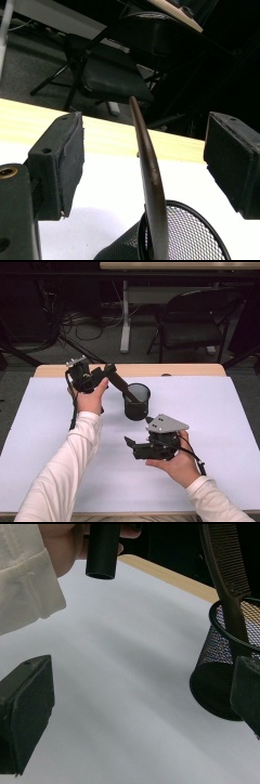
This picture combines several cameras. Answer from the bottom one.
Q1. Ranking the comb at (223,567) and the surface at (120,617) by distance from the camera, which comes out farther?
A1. The surface at (120,617).

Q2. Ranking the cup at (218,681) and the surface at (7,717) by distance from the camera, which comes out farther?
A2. The cup at (218,681).

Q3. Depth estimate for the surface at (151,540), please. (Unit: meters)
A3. 1.532 m.

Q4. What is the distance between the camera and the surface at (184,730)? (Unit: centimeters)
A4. 23.7 cm.

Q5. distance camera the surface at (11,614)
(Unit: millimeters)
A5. 177 mm.

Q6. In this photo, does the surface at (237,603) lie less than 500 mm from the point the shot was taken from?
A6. Yep.

